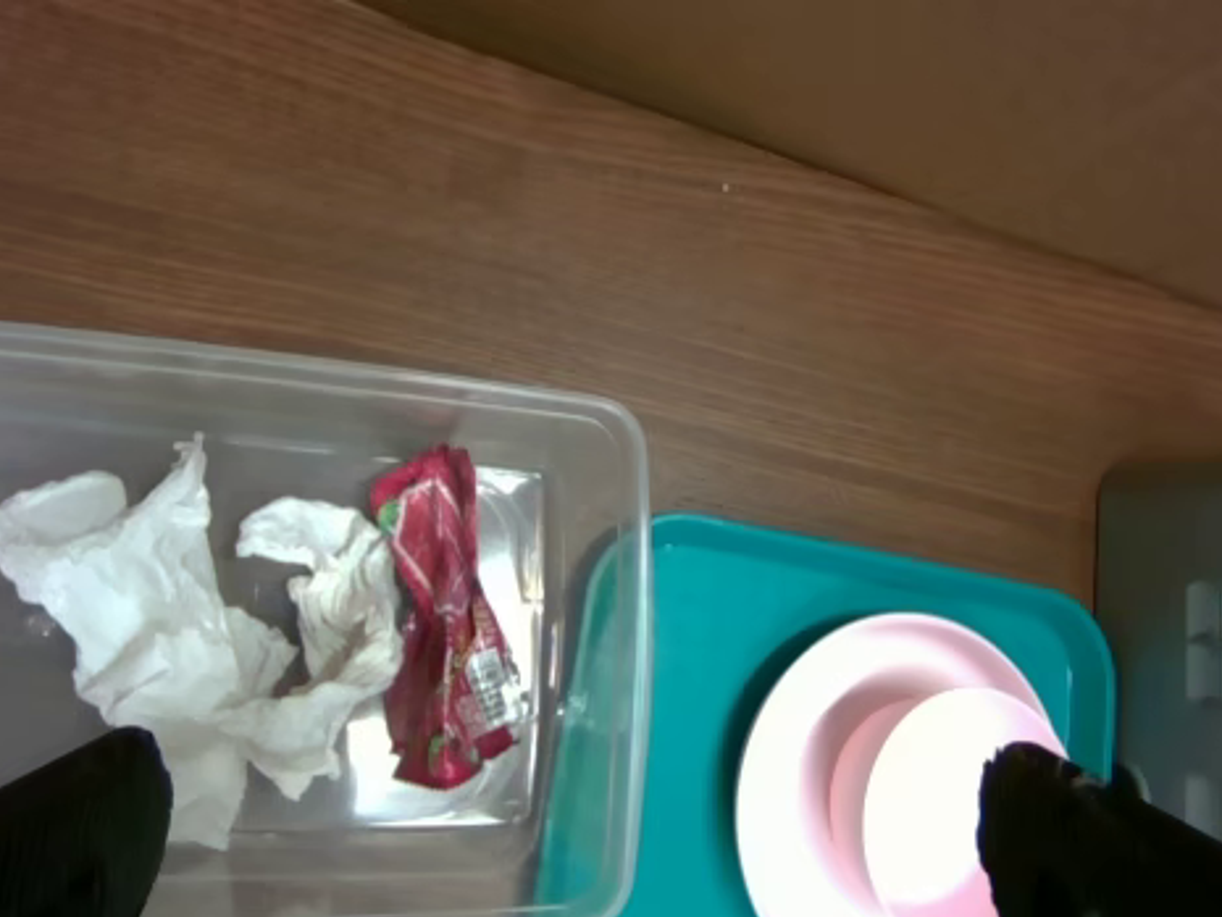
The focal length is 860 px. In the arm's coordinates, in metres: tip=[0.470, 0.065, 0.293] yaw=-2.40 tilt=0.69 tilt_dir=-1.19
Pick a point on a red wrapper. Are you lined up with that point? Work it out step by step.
Red wrapper: pixel (450, 705)
Going straight down, the gripper lands at: (393, 667)
Offset right in the image ≈ 0.024 m
Offset up in the image ≈ -0.015 m
Image right, in the arm's axes = (cos(yaw), sin(yaw)) = (cos(-2.40), sin(-2.40)) = (-0.737, -0.675)
Image up, in the arm's axes = (-sin(yaw), cos(yaw)) = (0.675, -0.737)
Move = offset right · image right + offset up · image up = 0.024 · (-0.737, -0.675) + (-0.015) · (0.675, -0.737) = (-0.028, -0.005) m
Goal = tip + move = (0.470, 0.065) + (-0.028, -0.005) = (0.442, 0.060) m
Length of the move = √((-0.028)² + (-0.005)²) = 0.028 m
Lined up (within 0.02 m)? 0.028 ≥ 0.02, so no
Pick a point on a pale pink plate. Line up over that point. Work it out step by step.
Pale pink plate: pixel (894, 658)
Going straight down, the gripper lands at: (393, 667)
Offset right in the image ≈ 0.250 m
Offset up in the image ≈ 0.003 m
Image right, in the arm's axes = (cos(yaw), sin(yaw)) = (cos(-2.40), sin(-2.40)) = (-0.737, -0.675)
Image up, in the arm's axes = (-sin(yaw), cos(yaw)) = (0.675, -0.737)
Move = offset right · image right + offset up · image up = 0.250 · (-0.737, -0.675) + 0.003 · (0.675, -0.737) = (-0.182, -0.171) m
Goal = tip + move = (0.470, 0.065) + (-0.182, -0.171) = (0.288, -0.106) m
Length of the move = √((-0.182)² + (-0.171)²) = 0.250 m
Lined up before moving (within 0.02 m)? 0.250 ≥ 0.02, so no
